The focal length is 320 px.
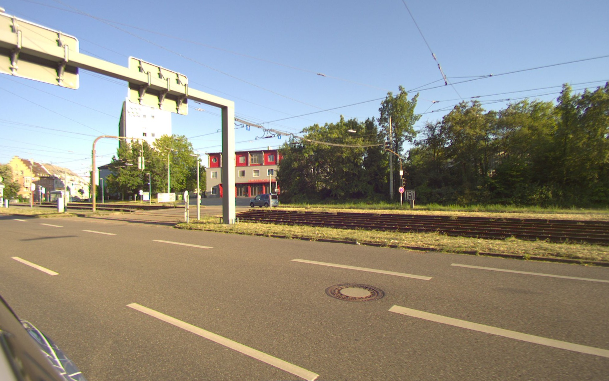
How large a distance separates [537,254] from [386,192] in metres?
36.0

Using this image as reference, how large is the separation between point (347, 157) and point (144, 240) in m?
33.2

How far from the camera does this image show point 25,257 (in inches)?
298

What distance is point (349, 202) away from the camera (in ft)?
135

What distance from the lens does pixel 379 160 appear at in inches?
1630

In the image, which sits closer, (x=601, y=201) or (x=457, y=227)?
(x=457, y=227)

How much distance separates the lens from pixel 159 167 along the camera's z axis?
7913cm

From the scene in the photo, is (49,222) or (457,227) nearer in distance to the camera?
(457,227)

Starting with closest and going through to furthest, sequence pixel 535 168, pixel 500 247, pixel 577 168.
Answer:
pixel 500 247 < pixel 577 168 < pixel 535 168

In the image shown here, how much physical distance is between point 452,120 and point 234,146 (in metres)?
26.6

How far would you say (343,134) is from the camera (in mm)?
43133

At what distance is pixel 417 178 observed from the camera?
43.2 metres

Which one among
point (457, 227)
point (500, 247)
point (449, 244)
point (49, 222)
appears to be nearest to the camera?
point (500, 247)

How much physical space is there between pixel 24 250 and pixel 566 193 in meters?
39.5

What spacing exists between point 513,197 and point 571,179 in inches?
300

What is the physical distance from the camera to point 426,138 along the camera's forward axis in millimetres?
38649

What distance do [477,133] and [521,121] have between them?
28.7 feet

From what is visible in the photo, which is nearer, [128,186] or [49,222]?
[49,222]

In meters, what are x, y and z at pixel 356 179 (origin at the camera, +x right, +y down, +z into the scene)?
(7.59, -1.35, 42.59)

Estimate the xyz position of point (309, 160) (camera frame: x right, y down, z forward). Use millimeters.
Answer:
(1515, -4541, 50785)

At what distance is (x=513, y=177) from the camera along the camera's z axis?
105ft

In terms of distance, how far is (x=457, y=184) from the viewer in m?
38.2

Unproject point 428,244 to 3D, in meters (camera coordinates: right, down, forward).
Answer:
(3.61, 1.51, 8.88)
